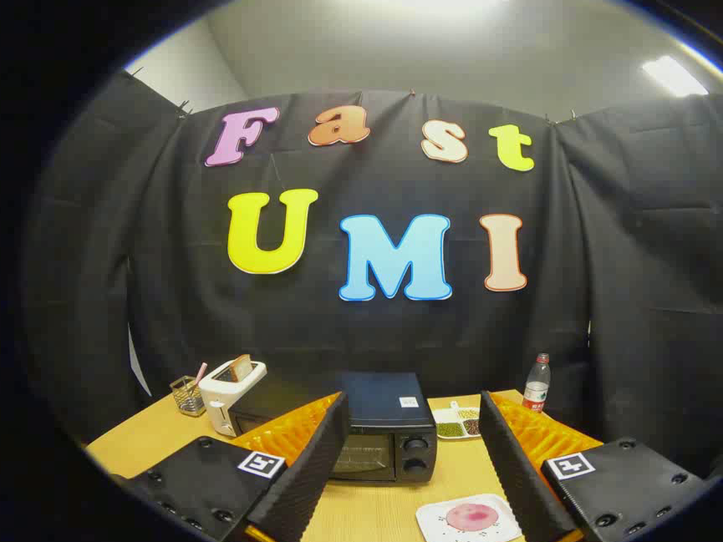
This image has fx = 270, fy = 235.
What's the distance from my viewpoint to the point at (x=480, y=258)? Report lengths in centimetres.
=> 81.7 centimetres.
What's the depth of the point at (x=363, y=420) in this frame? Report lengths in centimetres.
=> It's about 34.1 centimetres away.
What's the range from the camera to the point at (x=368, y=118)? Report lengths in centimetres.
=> 88.1 centimetres or so.
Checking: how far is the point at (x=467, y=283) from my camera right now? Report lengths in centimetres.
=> The depth is 81.1 centimetres.
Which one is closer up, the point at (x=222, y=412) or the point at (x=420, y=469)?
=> The point at (x=420, y=469) sits closer.
